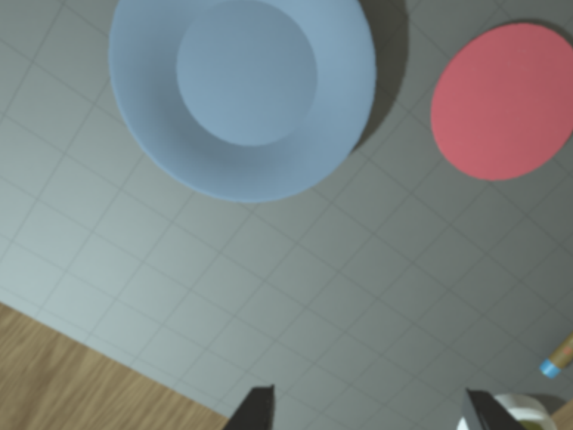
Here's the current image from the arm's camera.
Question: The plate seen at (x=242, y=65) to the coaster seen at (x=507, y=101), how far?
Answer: 17.9 centimetres

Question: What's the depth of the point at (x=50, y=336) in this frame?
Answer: 117.3 centimetres

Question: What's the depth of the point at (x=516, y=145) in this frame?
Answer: 29.8 centimetres

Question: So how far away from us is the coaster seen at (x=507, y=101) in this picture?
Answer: 28.7 centimetres

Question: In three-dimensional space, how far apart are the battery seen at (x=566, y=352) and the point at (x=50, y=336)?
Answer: 119.4 centimetres

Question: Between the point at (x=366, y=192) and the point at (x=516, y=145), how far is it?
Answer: 11.1 centimetres

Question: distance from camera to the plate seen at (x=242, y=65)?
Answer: 28.2 centimetres

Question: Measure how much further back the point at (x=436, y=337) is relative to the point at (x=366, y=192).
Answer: 5.0 centimetres

